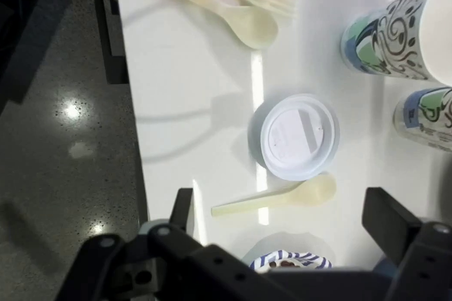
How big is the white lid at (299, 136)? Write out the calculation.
Actual span ≈ 9.6 cm
Opposite edges: (299, 93), (299, 181)
Apparent span = 181 − 93 = 88 px
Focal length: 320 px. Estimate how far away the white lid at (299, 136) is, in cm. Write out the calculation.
Distance from the camera = focal length × actual span / apparent span = 320 × 9.6 / 88 = 34.9 cm
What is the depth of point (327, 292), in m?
0.088
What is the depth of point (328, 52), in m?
0.341
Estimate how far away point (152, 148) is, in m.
0.317
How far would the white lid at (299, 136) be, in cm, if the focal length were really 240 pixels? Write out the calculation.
Distance from the camera = focal length × actual span / apparent span = 240 × 9.6 / 88 = 26.2 cm
